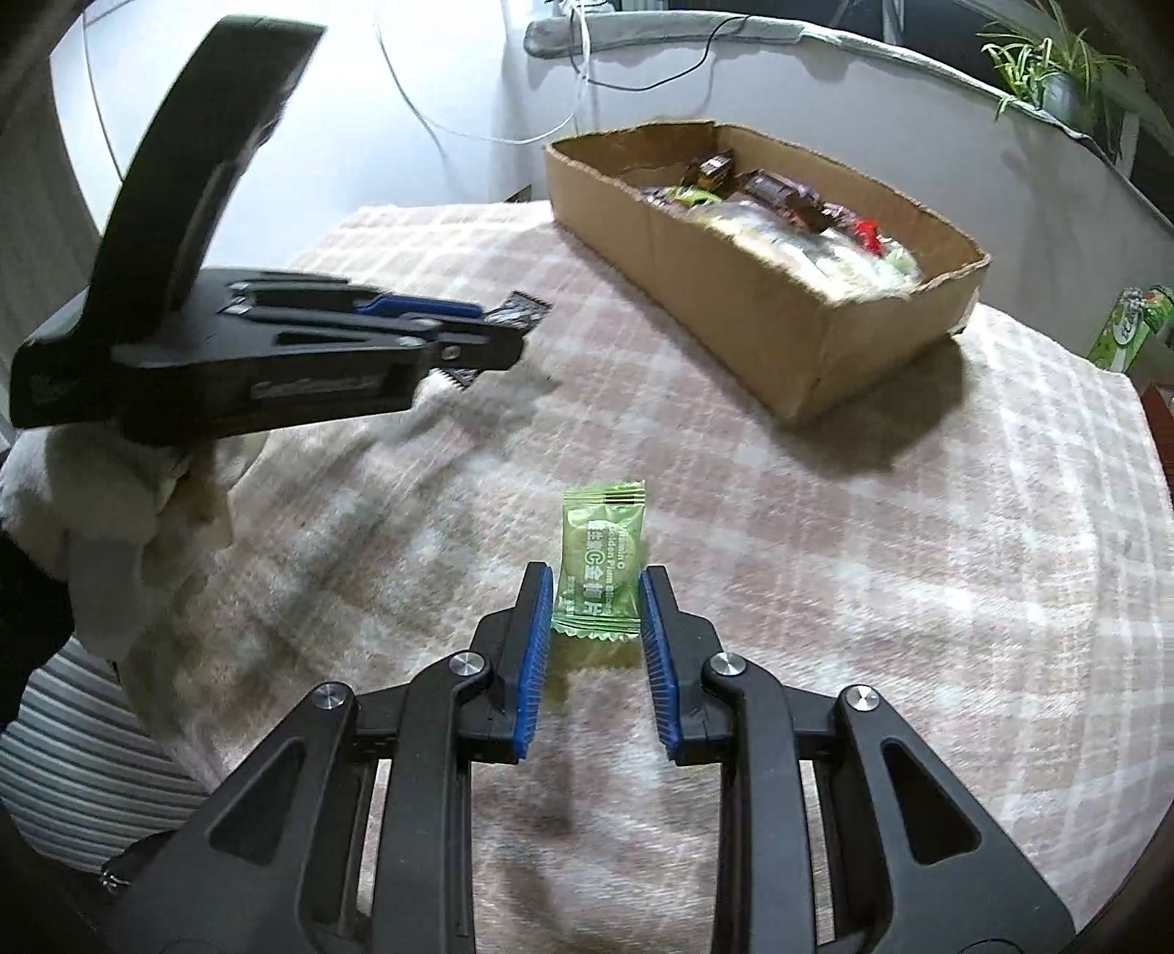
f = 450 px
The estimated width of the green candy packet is 2.2 centimetres.
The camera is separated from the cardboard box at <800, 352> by 14.4 centimetres.
